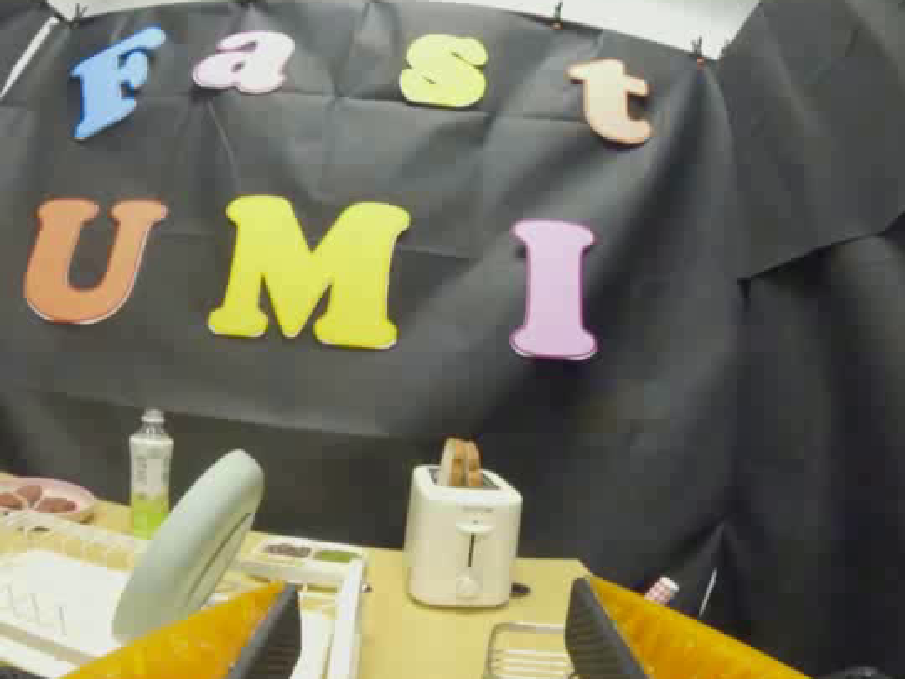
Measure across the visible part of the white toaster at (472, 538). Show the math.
Actual span: about 13.1 cm
Opposite edges: (405, 533), (517, 542)
Span in the image = sqrt((517 - 405)^2 + (542 - 533)^2) = 112 px
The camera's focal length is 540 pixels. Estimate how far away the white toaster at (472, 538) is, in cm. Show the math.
Distance from the camera = focal length * actual span / span in the image = 540 * 13.1 / 112 = 63.2 cm
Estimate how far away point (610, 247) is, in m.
1.031
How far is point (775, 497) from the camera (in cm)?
83.2
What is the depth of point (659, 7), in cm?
109.6
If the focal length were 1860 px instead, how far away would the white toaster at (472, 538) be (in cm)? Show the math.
Distance from the camera = focal length * actual span / span in the image = 1860 * 13.1 / 112 = 217.6 cm
